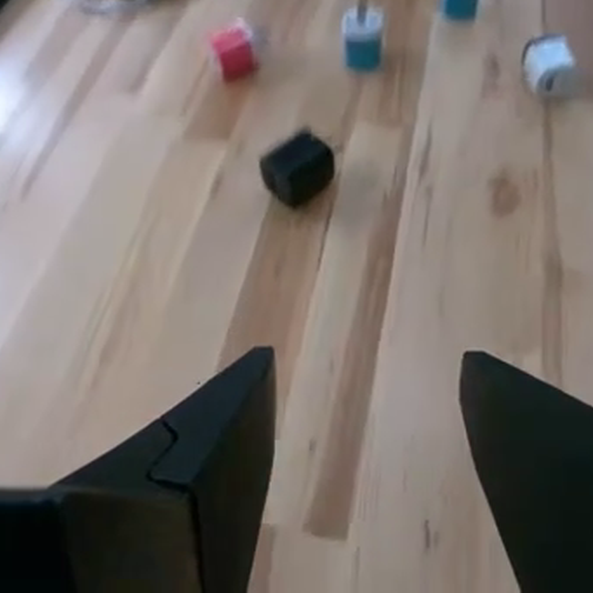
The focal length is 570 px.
Does the black block at (298, 166) measure wider than 31 millimeters across? (Y/N) -> Y.
At what distance from the camera does the black block at (298, 166) appear? -> 352 millimeters.
